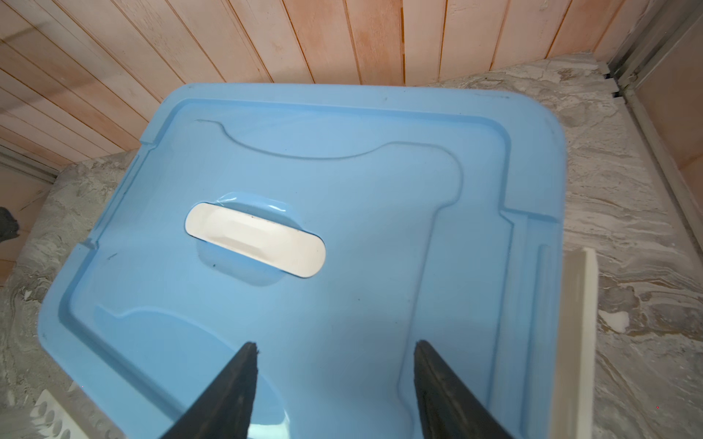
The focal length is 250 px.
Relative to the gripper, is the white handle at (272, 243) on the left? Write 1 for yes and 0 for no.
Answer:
1
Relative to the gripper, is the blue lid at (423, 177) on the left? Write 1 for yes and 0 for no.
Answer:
0
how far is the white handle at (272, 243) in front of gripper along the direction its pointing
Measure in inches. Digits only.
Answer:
2.7
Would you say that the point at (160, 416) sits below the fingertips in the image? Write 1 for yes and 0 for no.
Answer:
1
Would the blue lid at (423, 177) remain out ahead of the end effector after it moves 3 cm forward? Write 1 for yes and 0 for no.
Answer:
1
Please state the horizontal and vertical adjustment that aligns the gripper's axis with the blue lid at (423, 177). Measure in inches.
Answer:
2.1 to the right / 1.7 up
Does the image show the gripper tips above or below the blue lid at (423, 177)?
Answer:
below
